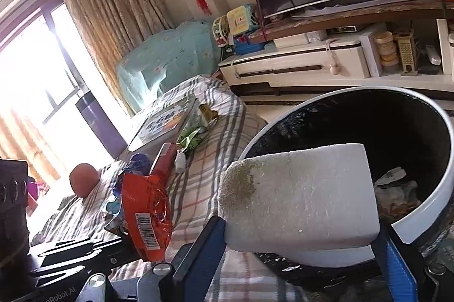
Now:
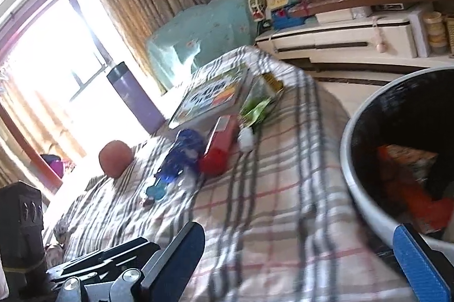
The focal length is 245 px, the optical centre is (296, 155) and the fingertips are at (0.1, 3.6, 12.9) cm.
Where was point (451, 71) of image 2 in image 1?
[353, 93]
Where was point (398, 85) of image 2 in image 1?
[298, 111]
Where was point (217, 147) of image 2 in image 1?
[159, 169]
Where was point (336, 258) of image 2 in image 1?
[226, 251]
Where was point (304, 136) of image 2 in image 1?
[220, 159]
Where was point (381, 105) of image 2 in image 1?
[280, 129]
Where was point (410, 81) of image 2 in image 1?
[310, 106]
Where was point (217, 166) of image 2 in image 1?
[158, 184]
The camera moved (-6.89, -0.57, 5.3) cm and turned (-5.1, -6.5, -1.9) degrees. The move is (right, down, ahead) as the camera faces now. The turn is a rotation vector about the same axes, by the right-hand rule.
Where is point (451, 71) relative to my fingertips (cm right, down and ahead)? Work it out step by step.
Same point in image 1: (353, 93)
Lens distortion: too large to triangulate
Depth ≈ 21.1 cm
Right of the camera ≈ 16.4 cm
Down from the camera ≈ -8.9 cm
From the fingertips = (right, down, depth) − fingertips = (16.4, -8.9, 21.1) − (0.1, 3.6, 12.9) = (16.3, -12.5, 8.2) cm
Is that point where the fingertips would close? no
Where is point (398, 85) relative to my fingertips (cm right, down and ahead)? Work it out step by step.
Same point in image 1: (298, 111)
Lens distortion: too large to triangulate
Depth ≈ 23.4 cm
Right of the camera ≈ 10.7 cm
Down from the camera ≈ -7.4 cm
From the fingertips = (right, down, depth) − fingertips = (10.7, -7.4, 23.4) − (0.1, 3.6, 12.9) = (10.6, -11.0, 10.5) cm
Is that point where the fingertips would close? no
